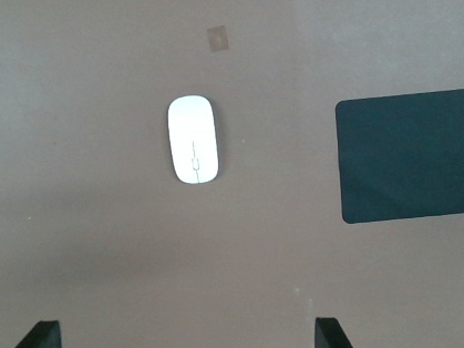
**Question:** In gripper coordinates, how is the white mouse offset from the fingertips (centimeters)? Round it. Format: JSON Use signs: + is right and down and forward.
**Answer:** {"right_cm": -2, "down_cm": -9, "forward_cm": 39}

